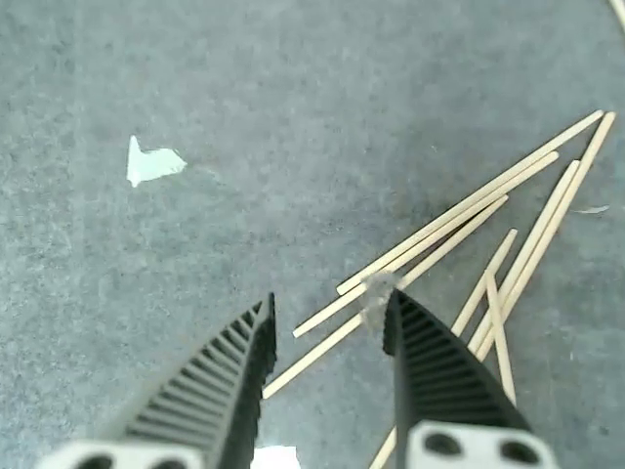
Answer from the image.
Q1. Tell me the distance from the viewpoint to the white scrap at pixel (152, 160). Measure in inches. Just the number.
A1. 9.5

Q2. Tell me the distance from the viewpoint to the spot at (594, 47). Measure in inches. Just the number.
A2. 9.6

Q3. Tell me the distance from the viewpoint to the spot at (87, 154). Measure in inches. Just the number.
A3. 9.5

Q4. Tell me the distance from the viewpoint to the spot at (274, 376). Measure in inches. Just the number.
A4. 10.0

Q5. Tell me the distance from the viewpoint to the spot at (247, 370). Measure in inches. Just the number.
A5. 3.8

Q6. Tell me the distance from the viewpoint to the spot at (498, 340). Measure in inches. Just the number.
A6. 10.0

